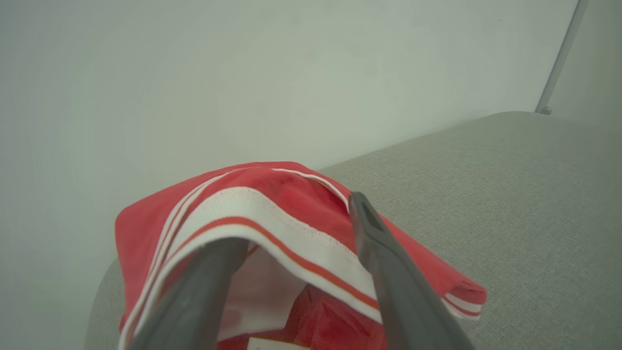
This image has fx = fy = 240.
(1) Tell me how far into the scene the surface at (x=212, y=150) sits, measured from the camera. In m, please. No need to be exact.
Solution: 0.37 m
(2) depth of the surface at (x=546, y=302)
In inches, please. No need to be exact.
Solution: 7 in
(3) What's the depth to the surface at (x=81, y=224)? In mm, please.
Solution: 339 mm
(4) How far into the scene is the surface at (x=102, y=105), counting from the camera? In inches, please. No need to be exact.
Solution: 11 in
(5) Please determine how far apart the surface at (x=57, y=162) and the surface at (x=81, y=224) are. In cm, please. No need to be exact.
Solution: 10 cm
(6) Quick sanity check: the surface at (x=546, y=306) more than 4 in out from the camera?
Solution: yep
